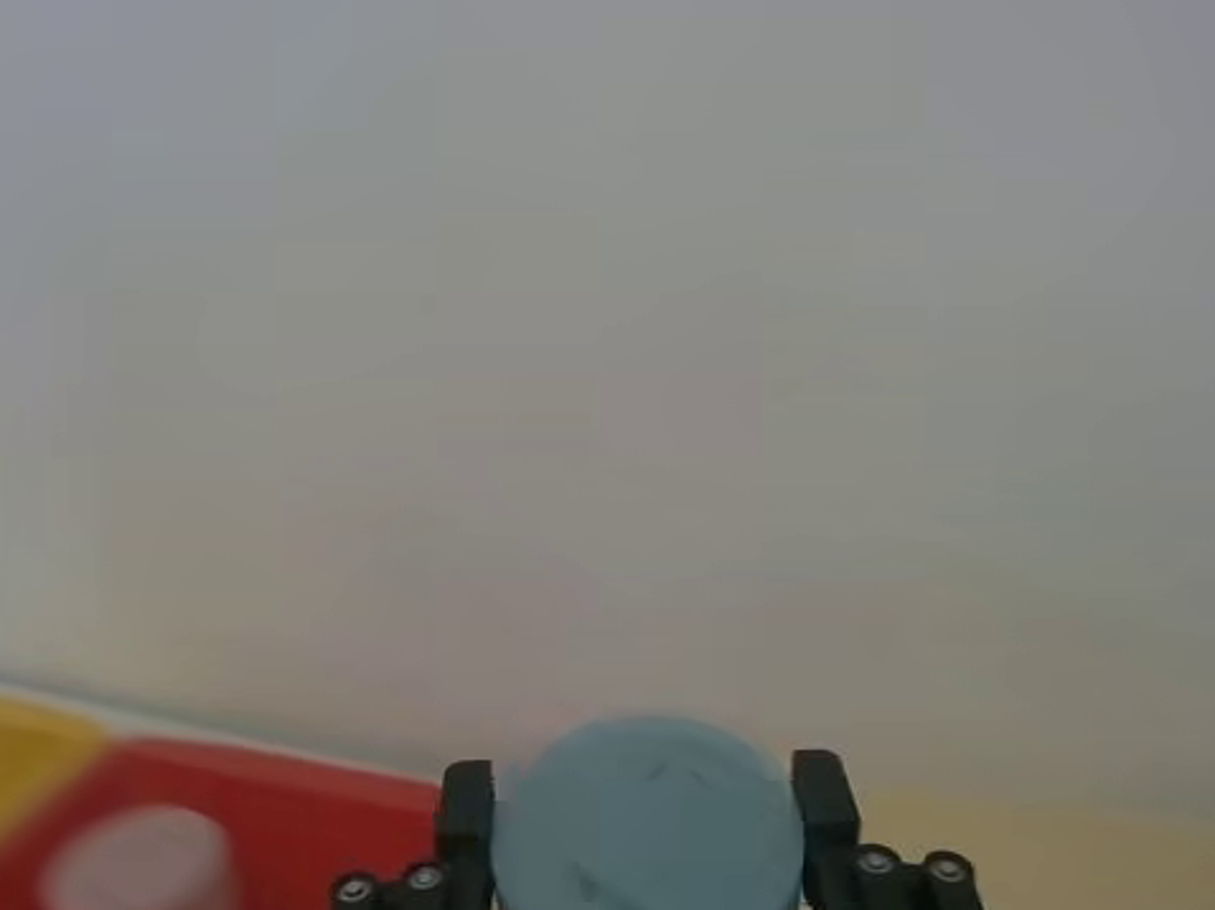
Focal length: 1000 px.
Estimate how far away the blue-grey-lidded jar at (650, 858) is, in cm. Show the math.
Physical size ≈ 4.7 cm
Edges: (494, 864), (801, 853)
Size in the image = √((801 - 494)² + (864 - 853)²) = 307 px
Depth = focal length × physical size / size in the image = 1000 × 4.7 / 307 = 15.3 cm
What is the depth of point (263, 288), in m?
0.36
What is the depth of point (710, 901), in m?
0.14
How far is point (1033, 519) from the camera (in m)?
0.32
